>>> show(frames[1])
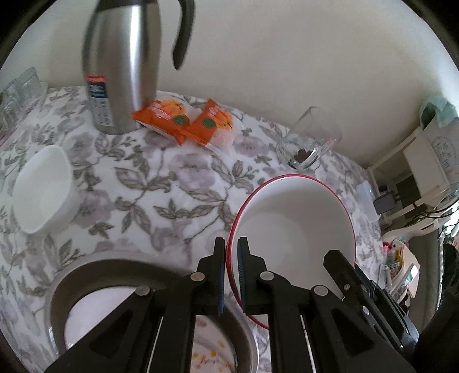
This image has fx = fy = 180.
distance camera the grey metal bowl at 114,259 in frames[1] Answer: 12.8 cm
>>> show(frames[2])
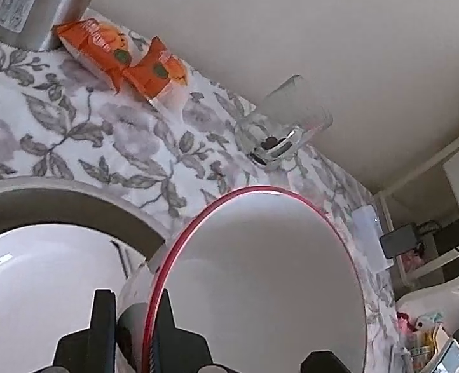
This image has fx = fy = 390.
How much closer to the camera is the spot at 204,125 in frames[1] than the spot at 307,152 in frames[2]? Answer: 40.8 cm
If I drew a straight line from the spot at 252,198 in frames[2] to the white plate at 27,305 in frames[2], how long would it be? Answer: 16.9 cm
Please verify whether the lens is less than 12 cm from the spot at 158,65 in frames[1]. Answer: no
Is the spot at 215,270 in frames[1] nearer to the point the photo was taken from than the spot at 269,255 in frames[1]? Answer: yes
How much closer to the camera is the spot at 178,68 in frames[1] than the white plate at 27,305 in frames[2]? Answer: 3.3 cm
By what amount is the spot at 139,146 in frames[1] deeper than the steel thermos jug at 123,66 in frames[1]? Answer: 10.0 cm
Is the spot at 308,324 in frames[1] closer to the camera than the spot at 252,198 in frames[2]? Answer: yes
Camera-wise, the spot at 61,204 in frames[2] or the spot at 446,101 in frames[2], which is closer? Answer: the spot at 61,204 in frames[2]
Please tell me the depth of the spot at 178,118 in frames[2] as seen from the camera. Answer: 44.6 cm
